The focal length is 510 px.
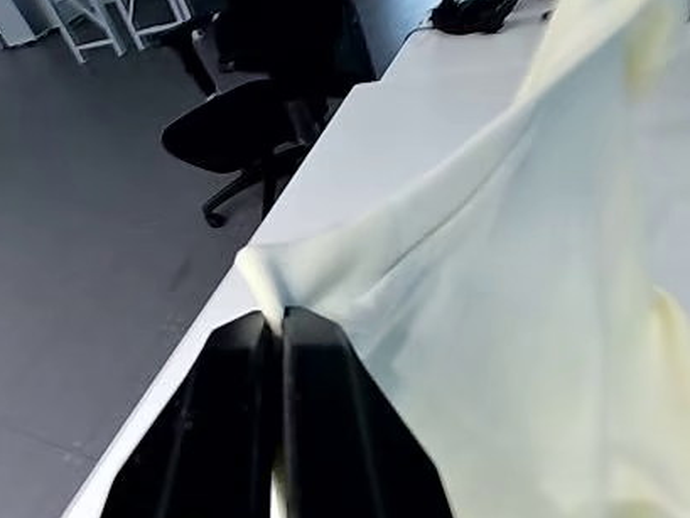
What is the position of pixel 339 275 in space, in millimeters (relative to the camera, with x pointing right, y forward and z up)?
(-1, 104, -4)

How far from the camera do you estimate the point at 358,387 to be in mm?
68

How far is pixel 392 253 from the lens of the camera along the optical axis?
0.115m

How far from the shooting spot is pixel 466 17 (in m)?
0.969

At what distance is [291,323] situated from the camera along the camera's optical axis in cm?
8.2

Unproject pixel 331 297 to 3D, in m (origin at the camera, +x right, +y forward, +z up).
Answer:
(-0.003, 0.103, -0.008)

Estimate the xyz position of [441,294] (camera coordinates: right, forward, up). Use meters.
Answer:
(0.024, 0.127, -0.009)

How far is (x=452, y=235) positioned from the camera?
12.6 cm

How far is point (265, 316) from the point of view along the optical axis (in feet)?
0.303

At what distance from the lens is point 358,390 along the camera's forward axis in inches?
2.67

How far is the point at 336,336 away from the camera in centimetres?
7.8

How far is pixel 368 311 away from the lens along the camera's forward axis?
4.37 inches
